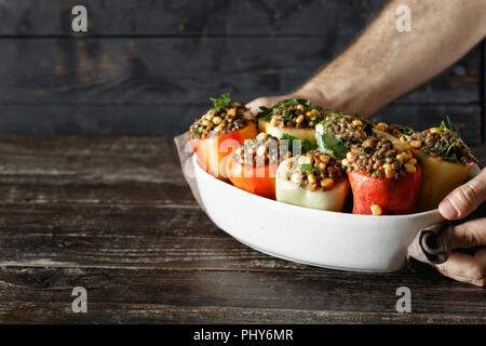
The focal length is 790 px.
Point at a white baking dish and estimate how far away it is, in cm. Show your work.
Pixel: (311, 229)
Opposite edges: (203, 203), (406, 249)
Size in the image = √((406 - 203)² + (249 - 203)²) = 208 px
Actual size ≈ 23.0 cm
Depth = focal length × actual size / size in the image = 790 × 23.0 / 208 = 87.4 cm
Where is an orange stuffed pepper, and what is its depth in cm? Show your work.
Pixel: (220, 134)
Opposite edges: (202, 168), (238, 103)
Size in the image = √((238 - 202)² + (168 - 103)²) = 74 px
Actual size ≈ 9.3 cm
Depth = focal length × actual size / size in the image = 790 × 9.3 / 74 = 99.3 cm
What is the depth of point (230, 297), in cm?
87.1
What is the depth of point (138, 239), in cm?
101.6
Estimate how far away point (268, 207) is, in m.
0.889
